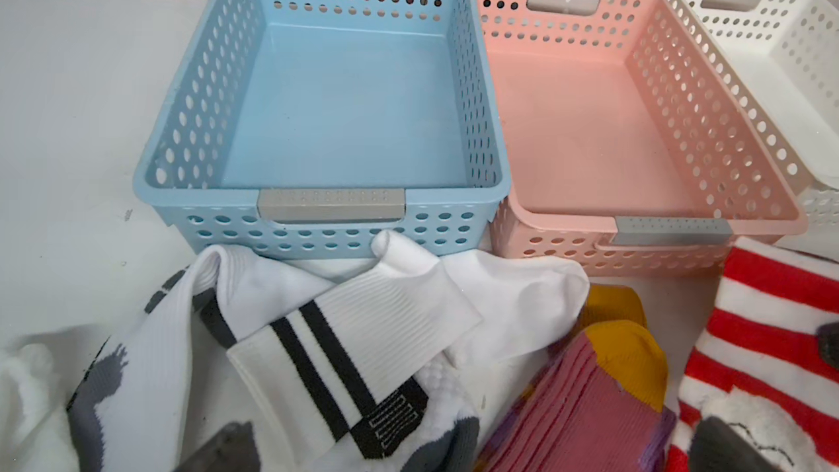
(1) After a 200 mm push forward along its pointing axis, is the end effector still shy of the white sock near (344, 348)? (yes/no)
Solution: No
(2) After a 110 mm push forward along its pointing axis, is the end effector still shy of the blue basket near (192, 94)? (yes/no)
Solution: Yes
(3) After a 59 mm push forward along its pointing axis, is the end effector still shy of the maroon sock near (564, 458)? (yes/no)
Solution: Yes
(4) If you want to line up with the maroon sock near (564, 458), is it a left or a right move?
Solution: Right, no doubt.
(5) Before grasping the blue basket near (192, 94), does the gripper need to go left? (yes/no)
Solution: Yes
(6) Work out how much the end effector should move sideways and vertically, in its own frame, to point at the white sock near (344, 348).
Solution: In the gripper's own frame, pointing the fingers straight at the white sock near (344, 348) calls for a shift of 3 in to the left and 4 in down.
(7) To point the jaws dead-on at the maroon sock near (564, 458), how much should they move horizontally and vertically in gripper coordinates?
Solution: It's 2 in to the right and 6 in down.
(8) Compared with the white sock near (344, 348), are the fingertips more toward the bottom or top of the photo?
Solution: The fingertips are closer to the bottom edge than the white sock near (344, 348).
